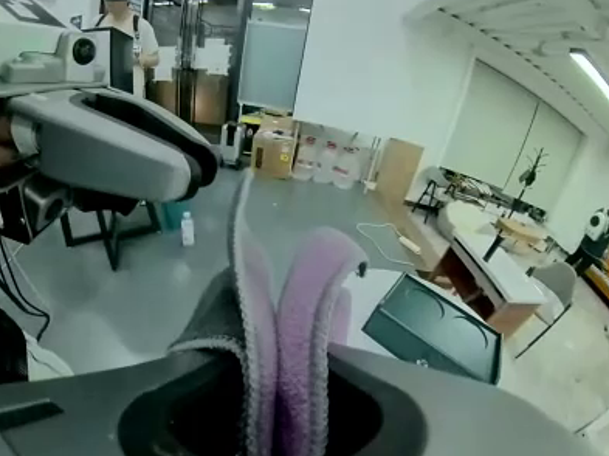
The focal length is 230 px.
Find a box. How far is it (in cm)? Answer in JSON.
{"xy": [270, 148], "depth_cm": 266.9}
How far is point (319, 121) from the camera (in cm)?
307.1
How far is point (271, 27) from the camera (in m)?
2.729
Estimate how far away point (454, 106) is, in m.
2.734
